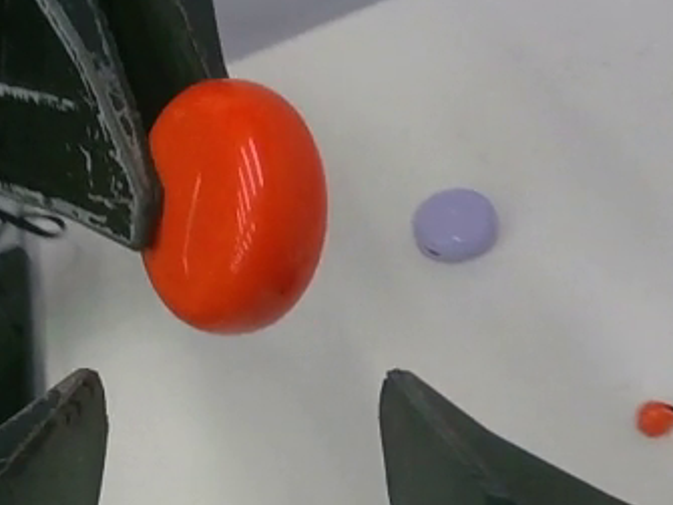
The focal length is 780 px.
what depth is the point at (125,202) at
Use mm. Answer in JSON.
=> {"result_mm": 151}
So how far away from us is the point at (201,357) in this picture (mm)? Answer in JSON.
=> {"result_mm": 468}
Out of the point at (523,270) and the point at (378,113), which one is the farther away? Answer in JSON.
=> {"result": "point at (378,113)"}
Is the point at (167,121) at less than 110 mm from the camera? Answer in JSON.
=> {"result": false}
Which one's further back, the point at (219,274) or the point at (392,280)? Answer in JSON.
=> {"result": "point at (392,280)"}
